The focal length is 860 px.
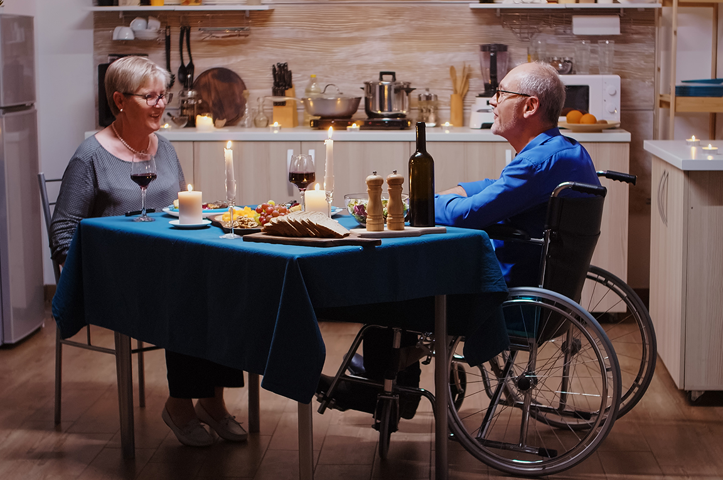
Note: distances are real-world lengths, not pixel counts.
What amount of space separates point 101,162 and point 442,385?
132 centimetres

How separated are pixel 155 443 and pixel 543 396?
4.52 ft

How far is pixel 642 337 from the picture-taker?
2.71 metres

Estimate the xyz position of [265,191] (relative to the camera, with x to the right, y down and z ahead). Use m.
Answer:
(-0.49, -0.25, 4.36)

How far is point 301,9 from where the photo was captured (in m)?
4.73

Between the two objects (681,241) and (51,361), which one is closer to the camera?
(681,241)

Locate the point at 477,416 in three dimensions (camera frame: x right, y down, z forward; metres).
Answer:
(0.40, 0.62, 2.99)

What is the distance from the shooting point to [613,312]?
435 cm

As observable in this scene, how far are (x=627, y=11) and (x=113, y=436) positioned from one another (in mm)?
3435

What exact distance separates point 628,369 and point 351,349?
1.55 meters

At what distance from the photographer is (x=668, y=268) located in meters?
3.23

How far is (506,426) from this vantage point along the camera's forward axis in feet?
9.52

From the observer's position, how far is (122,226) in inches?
92.3

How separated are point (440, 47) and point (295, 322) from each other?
124 inches

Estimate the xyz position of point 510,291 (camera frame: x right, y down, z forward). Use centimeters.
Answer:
(40, 14, 230)

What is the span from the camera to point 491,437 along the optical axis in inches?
111

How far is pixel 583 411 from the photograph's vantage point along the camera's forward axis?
2.90m

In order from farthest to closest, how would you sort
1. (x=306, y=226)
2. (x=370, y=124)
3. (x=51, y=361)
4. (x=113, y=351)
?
(x=370, y=124) > (x=51, y=361) > (x=113, y=351) > (x=306, y=226)

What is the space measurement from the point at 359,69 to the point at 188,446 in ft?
8.66

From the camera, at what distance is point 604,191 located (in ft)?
7.64

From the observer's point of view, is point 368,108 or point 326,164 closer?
point 326,164

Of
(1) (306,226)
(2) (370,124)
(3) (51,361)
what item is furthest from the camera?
(2) (370,124)

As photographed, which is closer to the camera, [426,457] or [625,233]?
[426,457]
